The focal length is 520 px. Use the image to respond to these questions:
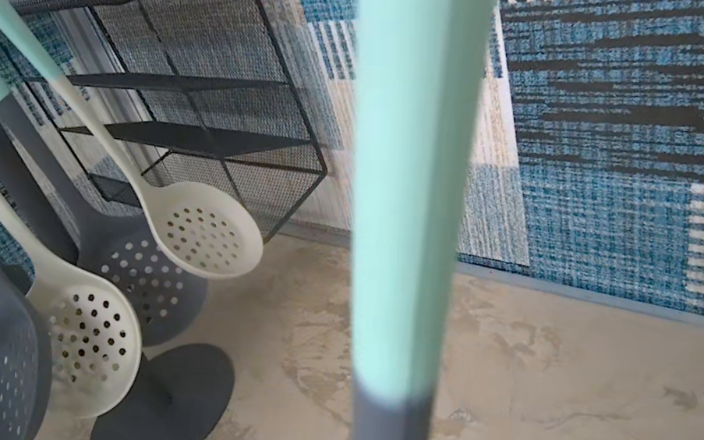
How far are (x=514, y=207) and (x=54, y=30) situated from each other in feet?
2.267

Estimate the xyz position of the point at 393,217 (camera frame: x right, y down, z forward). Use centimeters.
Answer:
(0.4, 0.0, 4.6)

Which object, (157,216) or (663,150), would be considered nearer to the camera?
(663,150)

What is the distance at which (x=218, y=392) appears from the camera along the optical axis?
52.7 centimetres

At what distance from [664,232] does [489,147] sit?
0.165 metres

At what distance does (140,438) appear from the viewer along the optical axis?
513mm

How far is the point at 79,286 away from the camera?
16.37 inches

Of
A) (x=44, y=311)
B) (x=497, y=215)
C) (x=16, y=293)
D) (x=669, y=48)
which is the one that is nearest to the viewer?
(x=669, y=48)

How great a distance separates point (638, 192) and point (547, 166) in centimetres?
7.7

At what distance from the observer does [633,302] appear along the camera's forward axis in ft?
1.538

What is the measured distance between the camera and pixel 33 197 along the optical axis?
0.397 metres

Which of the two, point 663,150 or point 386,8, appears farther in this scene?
point 663,150

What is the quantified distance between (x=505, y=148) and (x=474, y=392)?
20.5cm

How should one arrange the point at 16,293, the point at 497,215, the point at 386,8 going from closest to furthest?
the point at 386,8 → the point at 16,293 → the point at 497,215

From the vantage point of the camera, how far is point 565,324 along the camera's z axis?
18.36 inches

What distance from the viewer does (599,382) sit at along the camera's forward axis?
0.417 meters

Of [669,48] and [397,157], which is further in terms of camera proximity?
[669,48]

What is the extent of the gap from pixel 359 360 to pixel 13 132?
38.9 centimetres

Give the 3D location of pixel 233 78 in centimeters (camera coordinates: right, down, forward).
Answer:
(-14.6, -16.7, 65.6)

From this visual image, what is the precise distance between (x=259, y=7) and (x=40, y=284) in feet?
0.970

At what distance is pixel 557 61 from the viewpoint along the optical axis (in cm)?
41.0

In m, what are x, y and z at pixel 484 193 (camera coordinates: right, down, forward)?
(0.137, -0.027, 0.529)

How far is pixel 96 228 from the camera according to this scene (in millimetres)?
435
